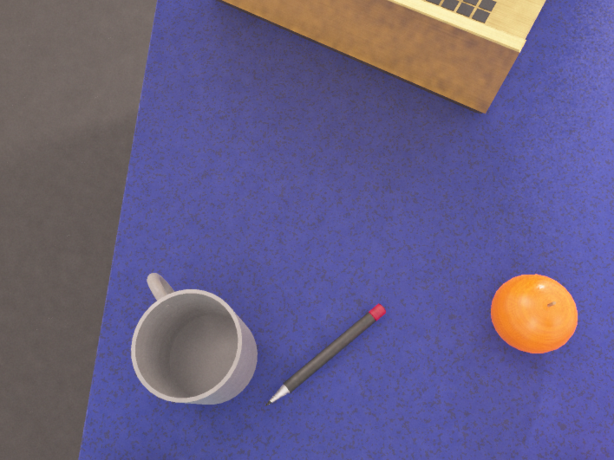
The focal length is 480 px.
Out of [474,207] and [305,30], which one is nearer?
[474,207]

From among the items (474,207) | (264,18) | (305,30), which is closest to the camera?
(474,207)

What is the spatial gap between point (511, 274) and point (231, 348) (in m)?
0.272

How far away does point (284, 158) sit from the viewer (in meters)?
0.507

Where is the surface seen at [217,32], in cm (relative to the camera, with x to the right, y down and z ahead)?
(-10.7, -23.6, 57.2)

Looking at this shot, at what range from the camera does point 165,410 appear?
41.9cm

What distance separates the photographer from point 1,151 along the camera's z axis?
1.271 meters

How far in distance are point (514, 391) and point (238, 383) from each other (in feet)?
0.788

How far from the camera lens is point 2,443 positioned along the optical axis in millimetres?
1006

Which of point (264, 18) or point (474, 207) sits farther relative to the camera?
point (264, 18)

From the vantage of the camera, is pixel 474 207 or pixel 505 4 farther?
pixel 505 4

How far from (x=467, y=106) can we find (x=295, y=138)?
18.8cm

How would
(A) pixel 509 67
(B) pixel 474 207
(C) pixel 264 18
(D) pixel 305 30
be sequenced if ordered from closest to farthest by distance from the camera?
(A) pixel 509 67 → (B) pixel 474 207 → (D) pixel 305 30 → (C) pixel 264 18

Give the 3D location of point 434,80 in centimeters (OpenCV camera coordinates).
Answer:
(12.6, -14.7, 47.5)

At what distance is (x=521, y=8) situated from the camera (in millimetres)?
555

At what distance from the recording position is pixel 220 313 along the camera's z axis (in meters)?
0.434

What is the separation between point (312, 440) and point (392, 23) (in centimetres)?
34.4

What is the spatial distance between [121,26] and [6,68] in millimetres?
349

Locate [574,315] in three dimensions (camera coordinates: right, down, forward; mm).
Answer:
(216, 69, 385)

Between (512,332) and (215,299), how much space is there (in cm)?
24.2

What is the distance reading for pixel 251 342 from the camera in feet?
1.336

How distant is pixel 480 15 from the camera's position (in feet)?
1.810

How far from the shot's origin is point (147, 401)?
422 millimetres
